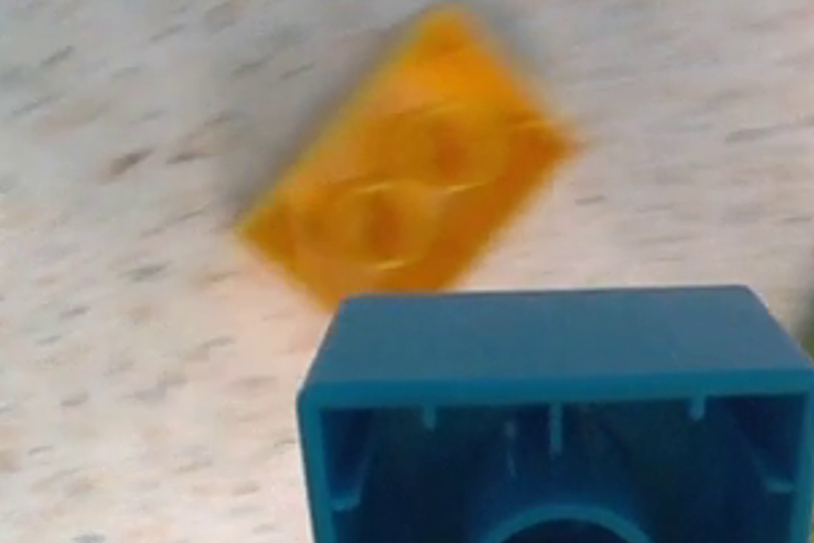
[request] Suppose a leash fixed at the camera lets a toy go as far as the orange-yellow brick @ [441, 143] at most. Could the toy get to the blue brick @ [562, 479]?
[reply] yes
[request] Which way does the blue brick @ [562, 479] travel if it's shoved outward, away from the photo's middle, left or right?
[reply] right
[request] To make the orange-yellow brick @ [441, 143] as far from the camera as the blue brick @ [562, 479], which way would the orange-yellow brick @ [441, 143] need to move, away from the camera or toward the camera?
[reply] toward the camera
